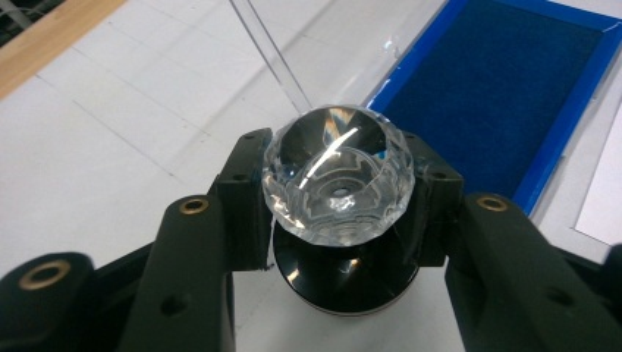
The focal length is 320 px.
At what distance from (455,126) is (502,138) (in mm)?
20

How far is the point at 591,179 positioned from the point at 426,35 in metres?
0.104

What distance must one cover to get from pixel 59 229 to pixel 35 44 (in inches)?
8.01

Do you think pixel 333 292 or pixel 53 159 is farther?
pixel 53 159

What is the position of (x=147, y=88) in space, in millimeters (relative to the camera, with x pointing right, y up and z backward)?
(-107, 57, -206)

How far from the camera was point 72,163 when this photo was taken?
0.187 m

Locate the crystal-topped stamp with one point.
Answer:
(339, 172)

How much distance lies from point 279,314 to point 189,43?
18.8cm

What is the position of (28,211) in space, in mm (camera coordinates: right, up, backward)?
(-157, -20, -176)

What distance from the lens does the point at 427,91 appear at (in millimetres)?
156

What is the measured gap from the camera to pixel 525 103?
14.6cm

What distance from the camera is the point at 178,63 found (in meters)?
0.212

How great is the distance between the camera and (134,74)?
214mm

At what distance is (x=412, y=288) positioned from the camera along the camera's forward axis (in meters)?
0.132

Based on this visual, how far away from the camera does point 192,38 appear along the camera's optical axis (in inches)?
8.74

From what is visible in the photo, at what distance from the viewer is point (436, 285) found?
0.131m

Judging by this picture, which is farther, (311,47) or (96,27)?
(96,27)

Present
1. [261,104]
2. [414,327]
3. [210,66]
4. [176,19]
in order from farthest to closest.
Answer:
[176,19], [210,66], [261,104], [414,327]
